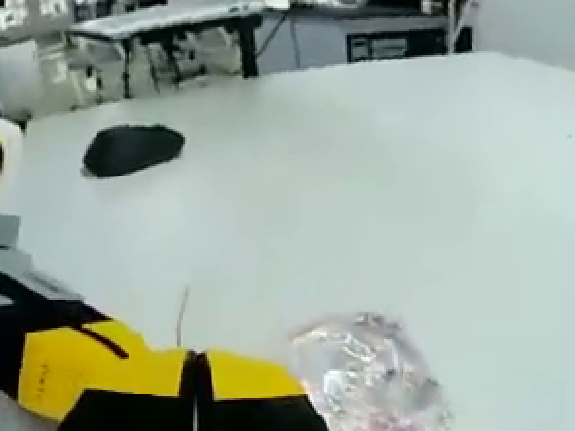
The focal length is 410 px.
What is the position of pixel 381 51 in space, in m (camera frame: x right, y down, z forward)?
(0.606, -0.957, 2.335)

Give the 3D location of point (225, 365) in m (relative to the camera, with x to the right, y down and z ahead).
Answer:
(-0.014, 0.039, 0.102)

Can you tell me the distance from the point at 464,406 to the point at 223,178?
26.7 centimetres

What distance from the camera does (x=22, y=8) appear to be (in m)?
3.818

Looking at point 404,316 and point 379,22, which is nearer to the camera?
point 404,316

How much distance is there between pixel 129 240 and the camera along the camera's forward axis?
26.6 cm

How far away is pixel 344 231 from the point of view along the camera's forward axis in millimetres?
281

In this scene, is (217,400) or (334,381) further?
(334,381)

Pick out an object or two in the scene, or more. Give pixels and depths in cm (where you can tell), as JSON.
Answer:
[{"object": "bag", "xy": [371, 383], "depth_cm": 17.4}, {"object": "seal strip", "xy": [184, 313], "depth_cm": 21.0}, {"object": "table", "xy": [550, 203]}]

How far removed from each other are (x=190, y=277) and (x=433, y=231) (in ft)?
0.548

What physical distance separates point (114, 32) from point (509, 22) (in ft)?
8.778

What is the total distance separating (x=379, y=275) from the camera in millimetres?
240

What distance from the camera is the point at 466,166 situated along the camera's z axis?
370 mm

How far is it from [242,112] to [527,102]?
1.535 ft

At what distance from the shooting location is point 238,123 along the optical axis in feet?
1.592

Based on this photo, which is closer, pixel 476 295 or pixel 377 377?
pixel 377 377

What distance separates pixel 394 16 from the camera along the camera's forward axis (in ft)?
7.534

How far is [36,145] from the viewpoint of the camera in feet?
1.431
